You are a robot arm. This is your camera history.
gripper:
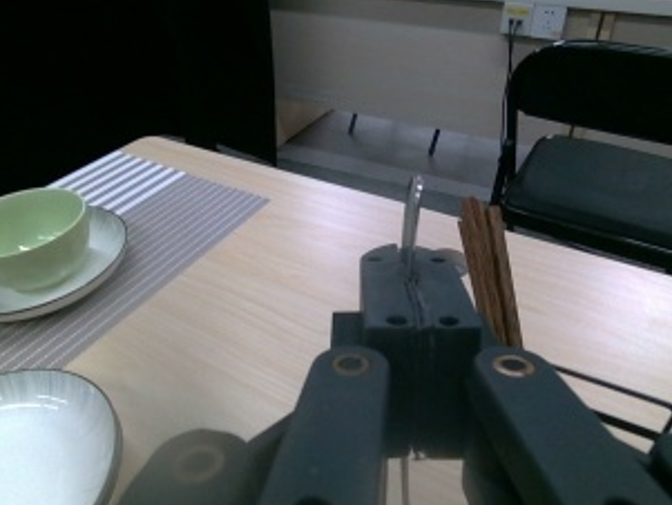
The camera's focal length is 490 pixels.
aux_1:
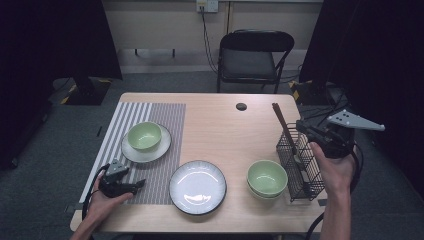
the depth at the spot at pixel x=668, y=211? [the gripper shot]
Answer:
0.944 m
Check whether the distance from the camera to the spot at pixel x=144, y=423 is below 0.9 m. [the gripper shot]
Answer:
Yes
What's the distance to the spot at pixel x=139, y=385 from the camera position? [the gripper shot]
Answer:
0.414 m
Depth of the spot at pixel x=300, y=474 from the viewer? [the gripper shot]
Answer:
0.050 m
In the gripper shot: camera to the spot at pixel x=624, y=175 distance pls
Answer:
1.055 m
